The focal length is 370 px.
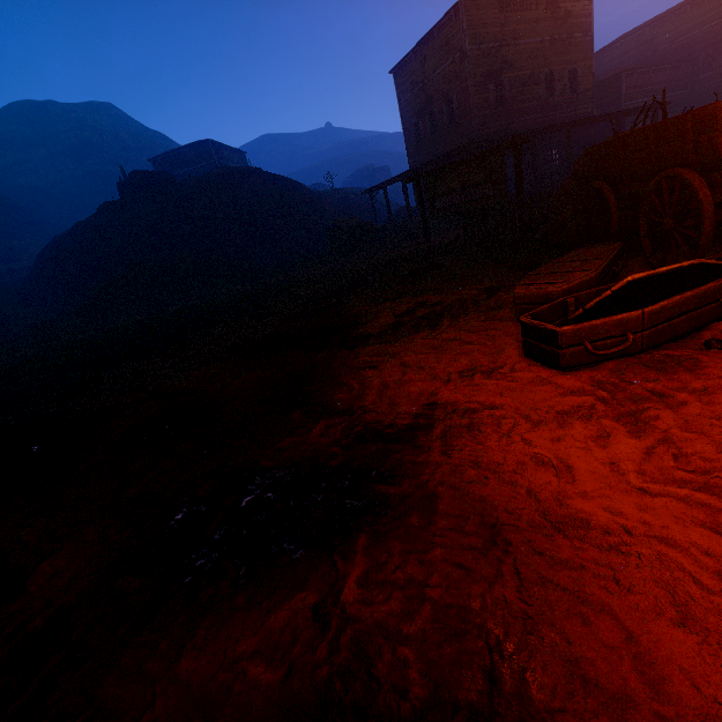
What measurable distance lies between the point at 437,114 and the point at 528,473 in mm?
28753

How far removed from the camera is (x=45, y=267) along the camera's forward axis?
29.5m

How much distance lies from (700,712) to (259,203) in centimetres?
3295

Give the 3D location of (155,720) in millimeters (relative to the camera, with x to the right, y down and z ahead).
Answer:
(-713, 1249, 1271)

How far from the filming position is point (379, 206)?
44508 millimetres

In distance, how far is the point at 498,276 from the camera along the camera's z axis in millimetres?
6420

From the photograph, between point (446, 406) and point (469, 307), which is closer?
point (446, 406)

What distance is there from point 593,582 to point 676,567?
29 centimetres

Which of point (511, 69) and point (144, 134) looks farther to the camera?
point (144, 134)

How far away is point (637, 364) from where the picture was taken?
8.82ft

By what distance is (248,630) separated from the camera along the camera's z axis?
1.51 m

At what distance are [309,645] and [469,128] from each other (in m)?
27.1

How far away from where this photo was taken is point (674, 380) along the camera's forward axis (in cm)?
240

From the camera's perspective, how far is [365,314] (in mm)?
5612

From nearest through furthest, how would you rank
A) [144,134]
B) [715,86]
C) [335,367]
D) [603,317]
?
1. [603,317]
2. [335,367]
3. [715,86]
4. [144,134]

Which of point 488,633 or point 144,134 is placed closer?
point 488,633

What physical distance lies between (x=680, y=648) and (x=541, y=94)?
30.3 metres

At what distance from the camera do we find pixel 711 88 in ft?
99.2

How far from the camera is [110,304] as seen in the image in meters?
19.8

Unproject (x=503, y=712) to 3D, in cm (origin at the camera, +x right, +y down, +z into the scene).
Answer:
(42, 103, 108)

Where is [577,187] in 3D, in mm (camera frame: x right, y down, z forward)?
(4055, -3245, 6973)

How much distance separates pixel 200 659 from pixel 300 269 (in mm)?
18849

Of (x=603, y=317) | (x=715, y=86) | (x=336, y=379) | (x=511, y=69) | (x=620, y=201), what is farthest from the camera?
(x=715, y=86)
